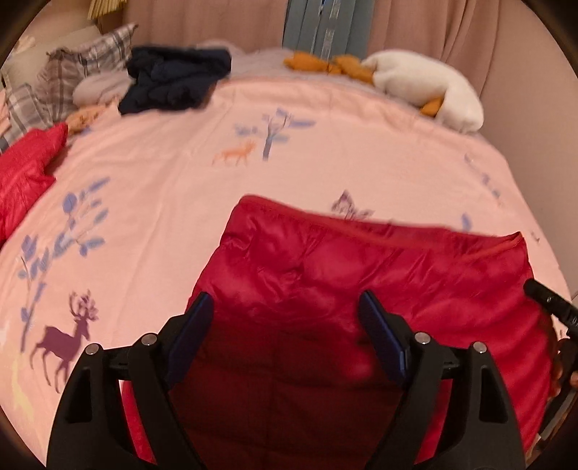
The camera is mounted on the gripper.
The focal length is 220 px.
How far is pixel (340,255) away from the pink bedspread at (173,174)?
25.6 centimeters.

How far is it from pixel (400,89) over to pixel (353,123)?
31.1 centimeters.

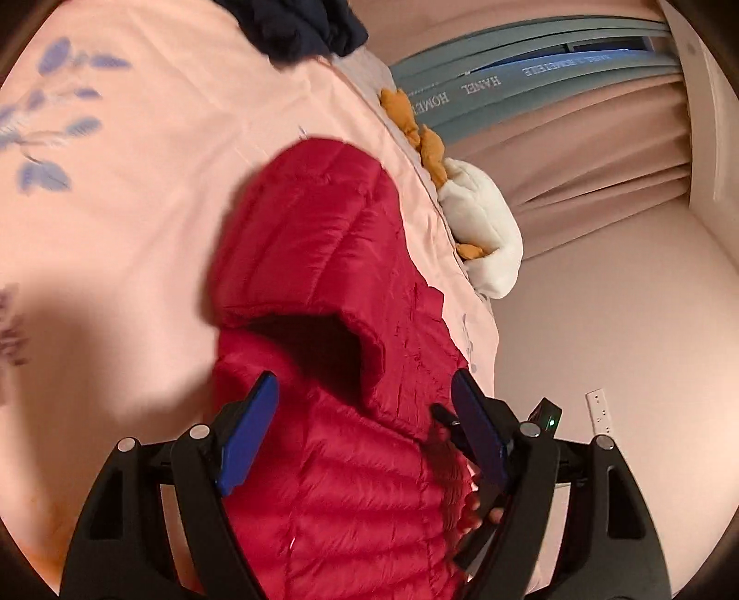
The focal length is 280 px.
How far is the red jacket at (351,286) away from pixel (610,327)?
151.0 centimeters.

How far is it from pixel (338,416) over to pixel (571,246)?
183.6 centimeters.

